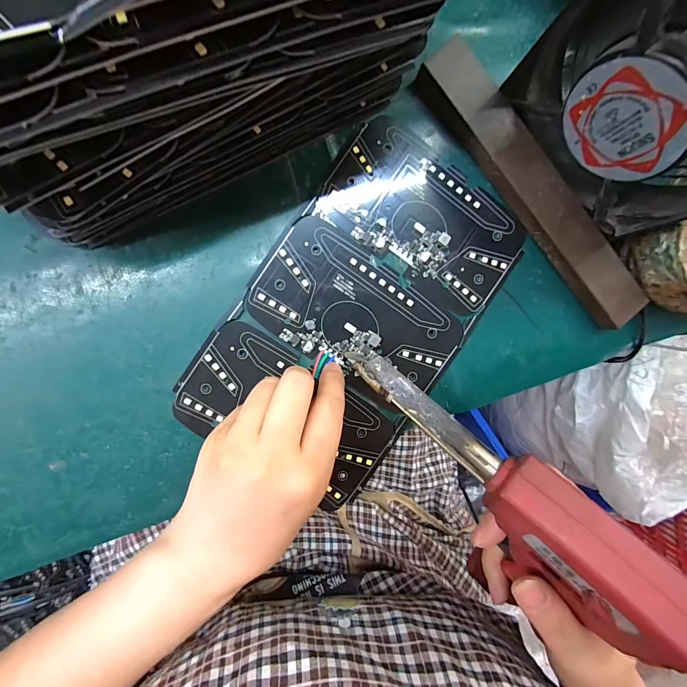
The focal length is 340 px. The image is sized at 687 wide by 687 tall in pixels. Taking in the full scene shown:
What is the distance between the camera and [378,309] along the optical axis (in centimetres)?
22.2

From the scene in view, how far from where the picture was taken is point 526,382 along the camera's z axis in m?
0.239

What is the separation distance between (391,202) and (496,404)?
2.358ft

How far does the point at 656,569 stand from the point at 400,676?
0.122m

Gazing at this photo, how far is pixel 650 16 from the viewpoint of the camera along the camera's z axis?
5.44 inches

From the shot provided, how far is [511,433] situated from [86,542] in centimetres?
81.1

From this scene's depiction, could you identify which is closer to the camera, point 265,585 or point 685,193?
point 685,193

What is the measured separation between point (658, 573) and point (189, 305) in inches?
10.15

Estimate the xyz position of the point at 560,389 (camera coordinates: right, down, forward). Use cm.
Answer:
(39.8, 8.5, 62.7)

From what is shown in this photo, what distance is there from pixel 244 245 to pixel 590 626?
267mm

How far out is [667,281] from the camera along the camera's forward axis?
215mm

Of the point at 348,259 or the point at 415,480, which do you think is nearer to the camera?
the point at 348,259

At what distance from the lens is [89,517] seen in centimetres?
21.4

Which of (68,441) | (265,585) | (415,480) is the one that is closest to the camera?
(68,441)

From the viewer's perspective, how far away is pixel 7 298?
20.4 centimetres

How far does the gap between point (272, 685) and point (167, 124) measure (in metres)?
0.254

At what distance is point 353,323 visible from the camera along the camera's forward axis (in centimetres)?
22.2

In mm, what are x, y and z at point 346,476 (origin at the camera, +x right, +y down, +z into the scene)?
(2, 88, 227)

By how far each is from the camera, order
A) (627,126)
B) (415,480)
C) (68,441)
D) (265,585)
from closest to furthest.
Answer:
(627,126), (68,441), (265,585), (415,480)

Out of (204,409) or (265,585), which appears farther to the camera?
(265,585)

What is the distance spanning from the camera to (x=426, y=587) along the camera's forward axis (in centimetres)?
23.8

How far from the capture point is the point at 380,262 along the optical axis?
0.221 m

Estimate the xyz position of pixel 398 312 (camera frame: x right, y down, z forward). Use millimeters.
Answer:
(35, -20, 222)
